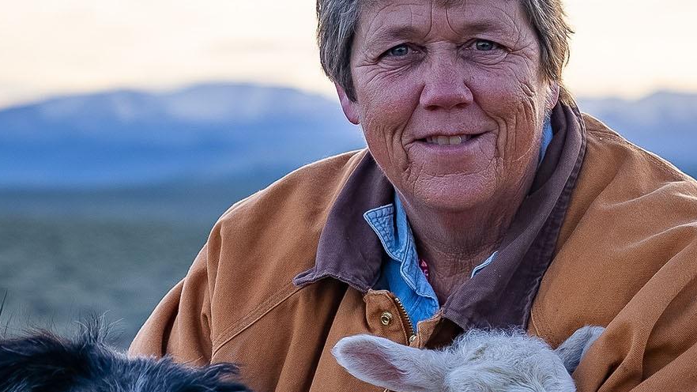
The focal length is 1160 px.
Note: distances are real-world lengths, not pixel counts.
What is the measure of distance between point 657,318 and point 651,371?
186mm

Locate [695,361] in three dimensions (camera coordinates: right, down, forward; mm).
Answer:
(1034, 492, 3383)

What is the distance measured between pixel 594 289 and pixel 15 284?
28.9 m

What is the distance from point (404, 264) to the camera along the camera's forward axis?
4.36 m

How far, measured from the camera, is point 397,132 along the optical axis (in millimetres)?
4231

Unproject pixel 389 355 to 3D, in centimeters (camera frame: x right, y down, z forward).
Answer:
(14, 52, 378)

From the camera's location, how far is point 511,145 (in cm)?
412

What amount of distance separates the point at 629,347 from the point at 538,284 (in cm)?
53

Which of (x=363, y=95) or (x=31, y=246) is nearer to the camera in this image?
(x=363, y=95)

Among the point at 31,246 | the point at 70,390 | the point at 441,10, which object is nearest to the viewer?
the point at 70,390

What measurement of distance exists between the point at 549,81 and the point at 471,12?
0.49 meters

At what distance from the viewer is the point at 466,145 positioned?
410 centimetres

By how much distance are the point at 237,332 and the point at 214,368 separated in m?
0.76

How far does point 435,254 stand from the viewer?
14.4 feet

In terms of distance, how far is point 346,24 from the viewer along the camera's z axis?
4.32 m

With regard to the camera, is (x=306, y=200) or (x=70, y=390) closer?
(x=70, y=390)

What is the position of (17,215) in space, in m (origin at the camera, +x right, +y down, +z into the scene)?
(-22.23, 1.34, 80.04)

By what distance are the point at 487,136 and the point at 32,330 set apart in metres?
1.66

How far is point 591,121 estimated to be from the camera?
15.0ft

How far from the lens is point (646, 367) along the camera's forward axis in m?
3.55

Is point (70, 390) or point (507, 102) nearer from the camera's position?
point (70, 390)

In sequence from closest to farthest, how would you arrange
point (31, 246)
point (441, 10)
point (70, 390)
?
point (70, 390)
point (441, 10)
point (31, 246)

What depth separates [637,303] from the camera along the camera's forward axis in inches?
138
